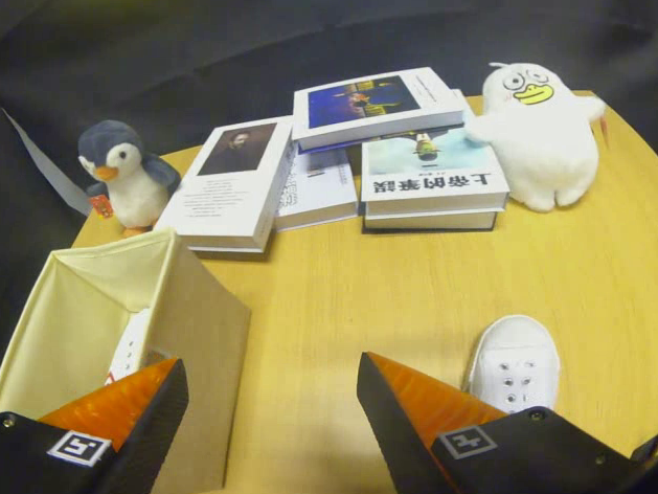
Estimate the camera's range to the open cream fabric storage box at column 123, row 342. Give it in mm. It's about 380 mm away.
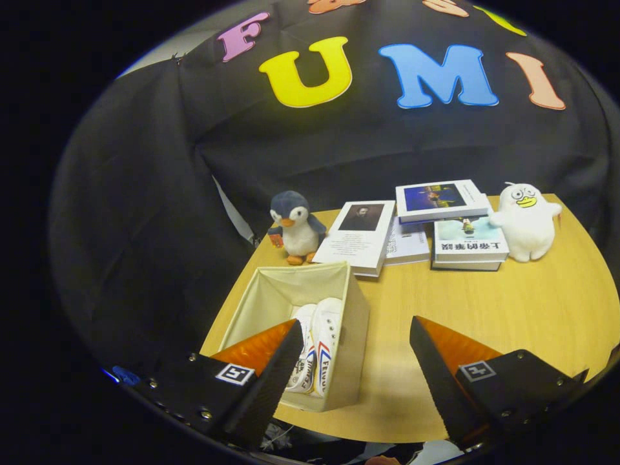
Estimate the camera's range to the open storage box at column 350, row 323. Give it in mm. It's about 278 mm away.
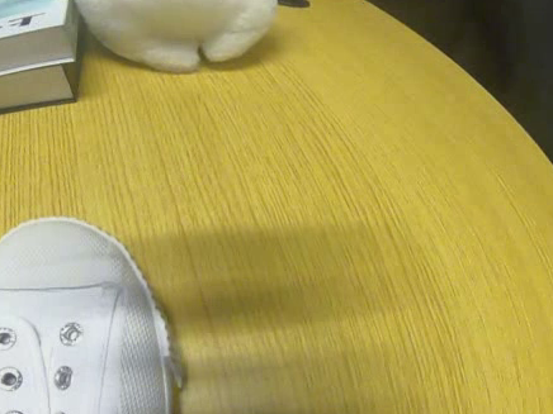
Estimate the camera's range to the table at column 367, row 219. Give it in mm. It's about 230 mm away.
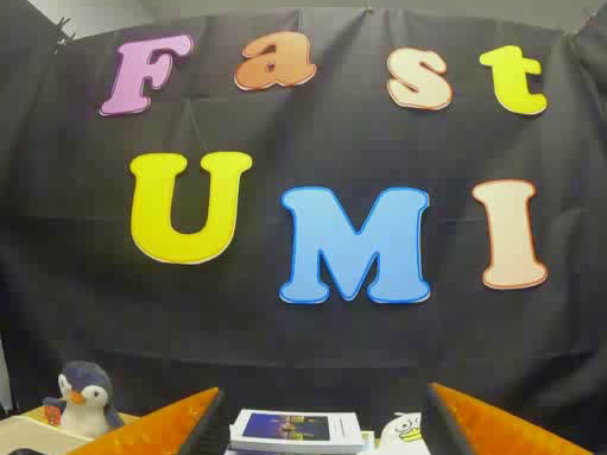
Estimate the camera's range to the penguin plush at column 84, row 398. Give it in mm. It's about 536 mm away.
